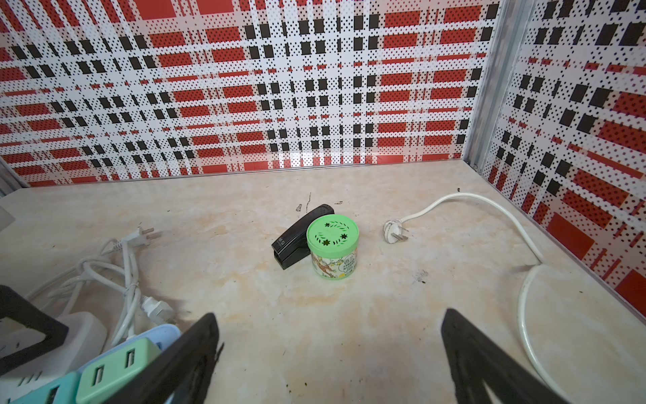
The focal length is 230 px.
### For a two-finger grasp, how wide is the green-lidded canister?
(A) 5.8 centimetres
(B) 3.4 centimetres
A

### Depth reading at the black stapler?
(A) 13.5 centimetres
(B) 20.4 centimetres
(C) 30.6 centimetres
C

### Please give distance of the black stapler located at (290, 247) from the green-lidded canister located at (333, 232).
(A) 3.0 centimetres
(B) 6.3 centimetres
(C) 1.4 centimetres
B

